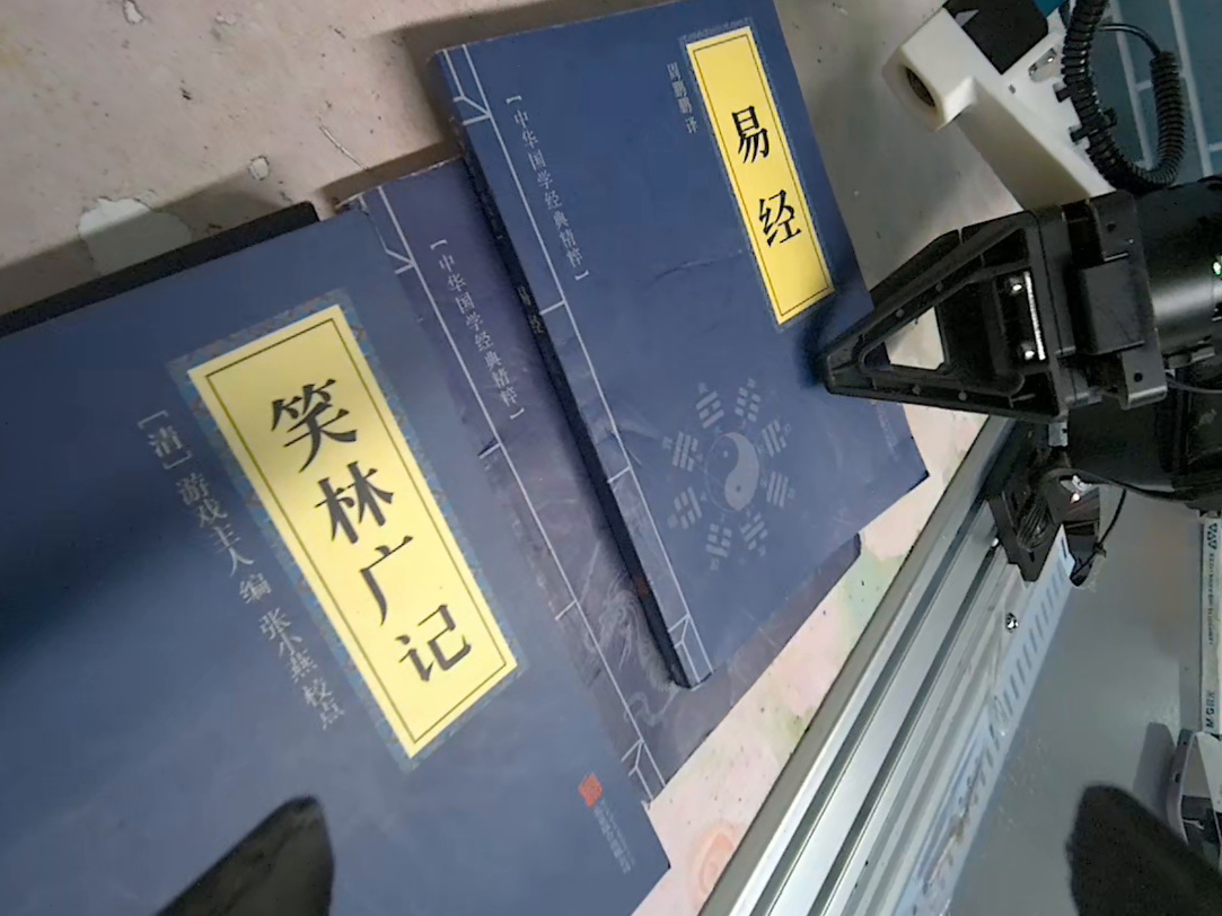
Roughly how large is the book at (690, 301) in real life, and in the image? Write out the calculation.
Real size ≈ 18.0 cm
Edges: (599, 20), (788, 599)
Size in pixels = √((788 − 599)² + (599 − 20)²) = 609 px
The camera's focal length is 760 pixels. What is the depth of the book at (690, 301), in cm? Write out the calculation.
Distance = focal length × real size / size in pixels = 760 × 18.0 / 609 = 22.5 cm
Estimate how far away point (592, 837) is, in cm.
20.0
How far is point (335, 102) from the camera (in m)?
0.189
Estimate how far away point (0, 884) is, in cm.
12.4
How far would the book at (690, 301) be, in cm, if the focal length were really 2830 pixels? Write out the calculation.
Distance = focal length × real size / size in pixels = 2830 × 18.0 / 609 = 83.6 cm
